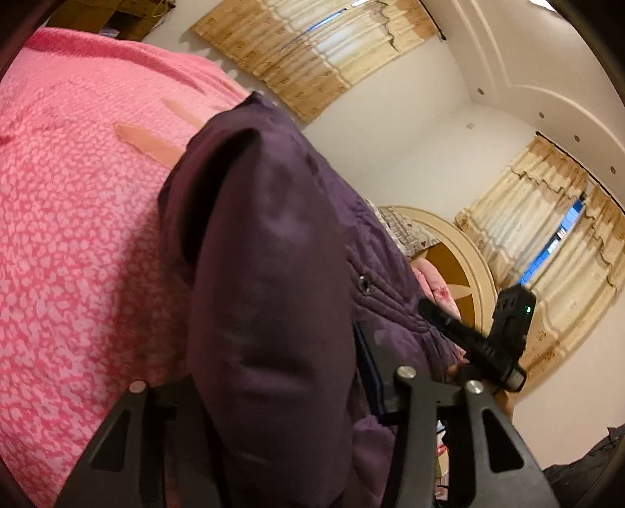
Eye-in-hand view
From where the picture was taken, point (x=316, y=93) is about 1.69 m away.
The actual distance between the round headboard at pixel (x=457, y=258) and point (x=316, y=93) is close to 1.75 m.
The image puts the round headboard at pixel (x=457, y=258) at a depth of 1.36 m.
